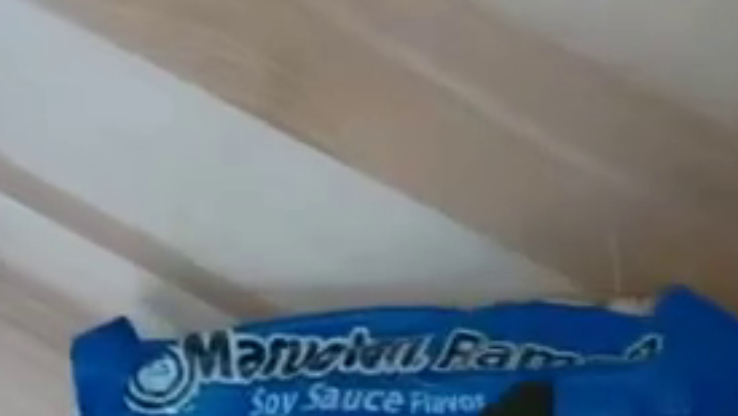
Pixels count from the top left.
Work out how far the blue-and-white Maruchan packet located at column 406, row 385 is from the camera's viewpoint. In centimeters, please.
It's 13.8 cm away.
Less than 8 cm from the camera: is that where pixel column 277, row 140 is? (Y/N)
N
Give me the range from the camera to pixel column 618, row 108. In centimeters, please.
12.4 cm or so.
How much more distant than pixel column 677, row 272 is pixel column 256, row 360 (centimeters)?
Pixel column 256, row 360 is farther by 2.2 cm.
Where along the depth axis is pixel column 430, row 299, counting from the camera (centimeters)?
The depth is 15.8 cm.
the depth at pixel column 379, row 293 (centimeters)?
The camera is 16.3 cm from pixel column 379, row 293.
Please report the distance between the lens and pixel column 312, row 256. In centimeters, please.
Approximately 16.6 cm.
